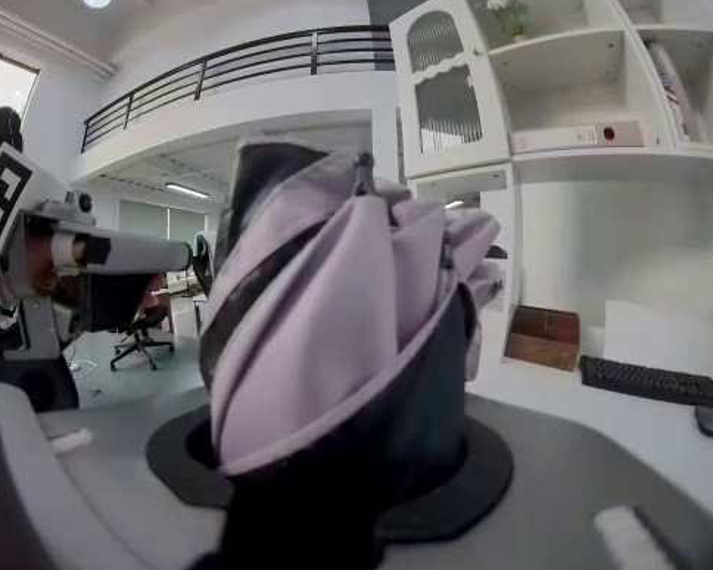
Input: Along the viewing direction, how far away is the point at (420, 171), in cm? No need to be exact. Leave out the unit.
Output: 63
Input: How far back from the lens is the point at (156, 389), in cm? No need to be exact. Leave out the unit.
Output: 125
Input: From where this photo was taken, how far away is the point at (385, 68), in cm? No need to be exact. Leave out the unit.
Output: 199
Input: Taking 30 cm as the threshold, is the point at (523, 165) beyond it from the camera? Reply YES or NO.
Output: YES
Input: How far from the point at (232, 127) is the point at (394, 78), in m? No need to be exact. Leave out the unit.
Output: 1.99
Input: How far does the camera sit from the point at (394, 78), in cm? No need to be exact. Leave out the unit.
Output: 179
